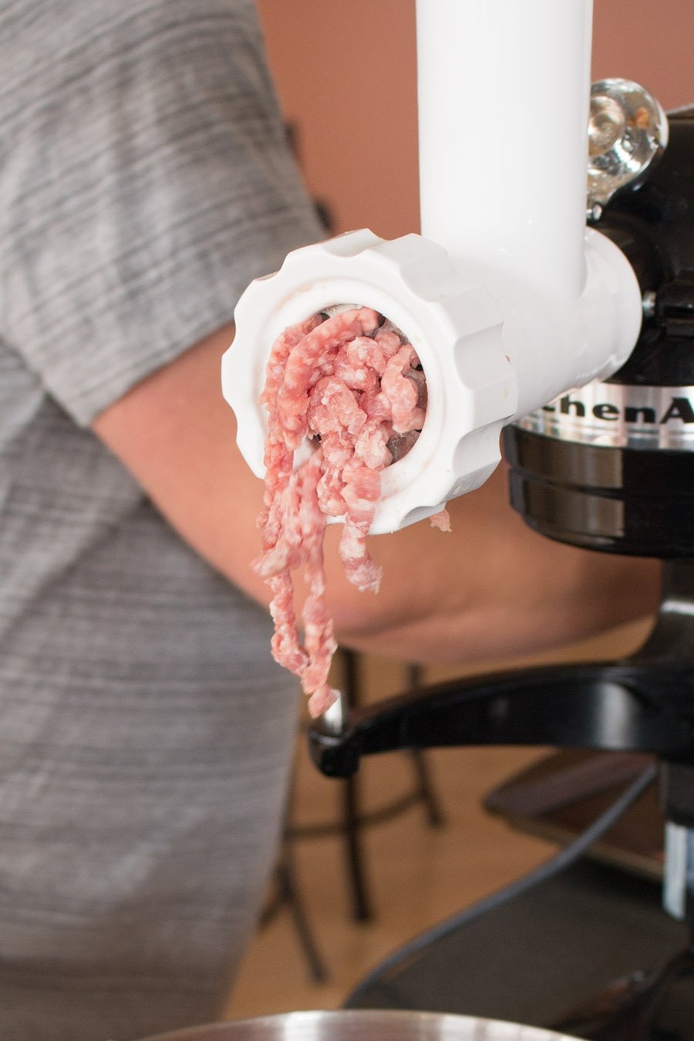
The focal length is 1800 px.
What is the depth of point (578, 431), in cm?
51.0
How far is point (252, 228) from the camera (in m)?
0.70
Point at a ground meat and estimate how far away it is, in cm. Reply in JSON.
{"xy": [336, 473], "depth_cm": 41.7}
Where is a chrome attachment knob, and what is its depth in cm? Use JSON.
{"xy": [621, 137], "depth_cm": 48.5}
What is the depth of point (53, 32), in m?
0.69
